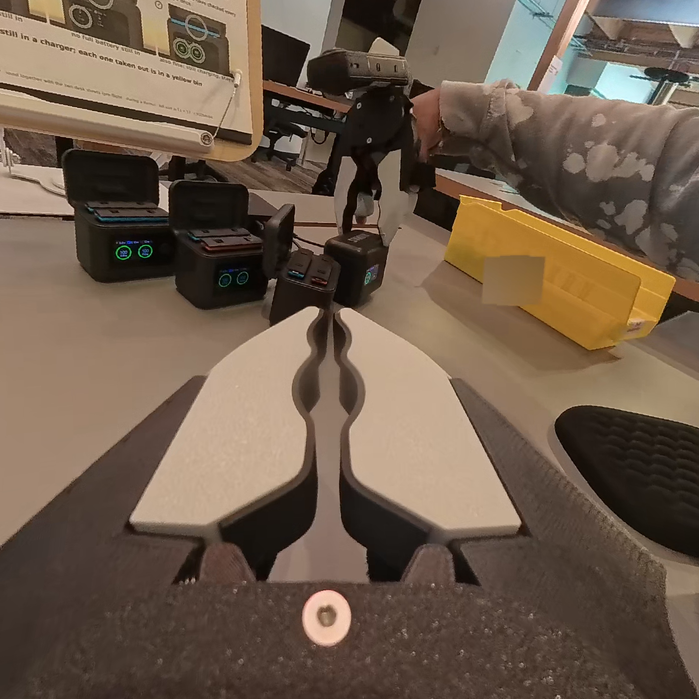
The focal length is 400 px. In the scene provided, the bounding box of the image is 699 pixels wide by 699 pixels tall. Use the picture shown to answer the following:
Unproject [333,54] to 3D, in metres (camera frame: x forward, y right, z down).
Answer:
(0.330, -0.014, -0.249)

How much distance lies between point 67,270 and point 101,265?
3.7 cm

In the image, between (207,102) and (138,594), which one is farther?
(207,102)

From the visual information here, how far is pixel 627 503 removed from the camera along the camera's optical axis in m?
0.27

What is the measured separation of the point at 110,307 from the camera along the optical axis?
0.30 m

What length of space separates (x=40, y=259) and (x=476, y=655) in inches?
16.11

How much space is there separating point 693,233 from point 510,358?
0.583 ft

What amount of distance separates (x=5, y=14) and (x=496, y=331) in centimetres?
53.9

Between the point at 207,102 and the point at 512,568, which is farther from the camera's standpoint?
the point at 207,102

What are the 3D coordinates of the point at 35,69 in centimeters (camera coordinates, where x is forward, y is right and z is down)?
(32.0, -26.4, -23.5)

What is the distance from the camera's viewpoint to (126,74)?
36.1 centimetres

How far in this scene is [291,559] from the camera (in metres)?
0.18

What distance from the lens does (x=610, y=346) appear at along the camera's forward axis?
1.774 ft

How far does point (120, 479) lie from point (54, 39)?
43.9cm

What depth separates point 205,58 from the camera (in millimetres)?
405

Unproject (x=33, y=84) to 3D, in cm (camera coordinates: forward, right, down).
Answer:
(31.9, -26.5, -22.2)

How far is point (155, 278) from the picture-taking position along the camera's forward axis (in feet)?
1.17

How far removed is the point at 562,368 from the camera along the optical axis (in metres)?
0.45

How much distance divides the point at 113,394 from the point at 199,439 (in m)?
0.19

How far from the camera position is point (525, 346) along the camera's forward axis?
1.525ft
